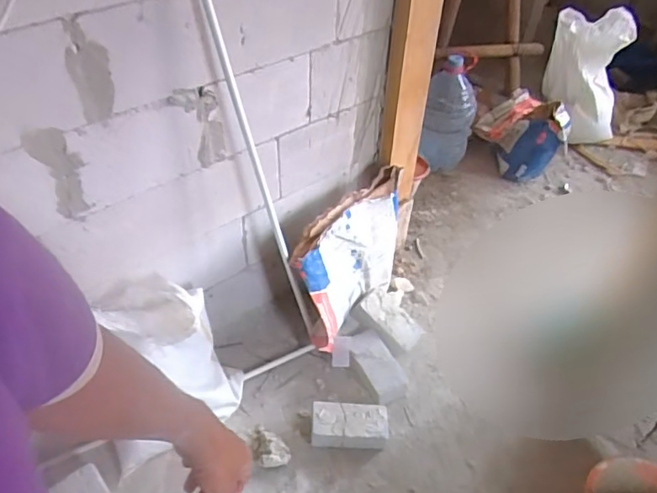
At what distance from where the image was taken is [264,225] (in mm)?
1404

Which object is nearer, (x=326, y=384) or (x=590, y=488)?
(x=590, y=488)

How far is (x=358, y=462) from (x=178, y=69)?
0.97 metres

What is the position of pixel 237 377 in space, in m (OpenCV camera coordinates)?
(-0.240, 0.346, 1.452)

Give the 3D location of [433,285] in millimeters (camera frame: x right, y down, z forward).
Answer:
(316, 118, 1659)

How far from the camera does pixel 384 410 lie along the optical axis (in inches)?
53.93

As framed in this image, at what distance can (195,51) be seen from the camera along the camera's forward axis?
101.7 centimetres

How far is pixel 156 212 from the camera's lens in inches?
46.99

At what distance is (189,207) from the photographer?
124.5 cm

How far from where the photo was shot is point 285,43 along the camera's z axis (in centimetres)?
108.6

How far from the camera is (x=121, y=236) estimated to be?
1.17 metres

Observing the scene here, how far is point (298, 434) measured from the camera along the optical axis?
136.4cm

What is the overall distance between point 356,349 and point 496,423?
39.5 centimetres

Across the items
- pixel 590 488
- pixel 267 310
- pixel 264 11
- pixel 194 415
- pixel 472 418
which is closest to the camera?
pixel 194 415

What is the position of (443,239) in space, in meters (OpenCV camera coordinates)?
(0.368, -0.023, 1.760)

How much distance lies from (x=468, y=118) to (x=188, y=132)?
99.8 centimetres

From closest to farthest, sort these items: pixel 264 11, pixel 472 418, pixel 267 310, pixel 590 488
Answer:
pixel 264 11
pixel 590 488
pixel 472 418
pixel 267 310

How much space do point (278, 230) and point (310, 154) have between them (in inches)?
8.48

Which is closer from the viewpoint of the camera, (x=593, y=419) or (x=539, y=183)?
(x=593, y=419)

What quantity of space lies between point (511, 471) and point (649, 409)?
1.090 ft

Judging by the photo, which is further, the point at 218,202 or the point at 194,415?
the point at 218,202

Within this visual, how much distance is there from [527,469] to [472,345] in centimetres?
35.1

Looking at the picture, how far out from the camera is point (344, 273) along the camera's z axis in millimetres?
1451
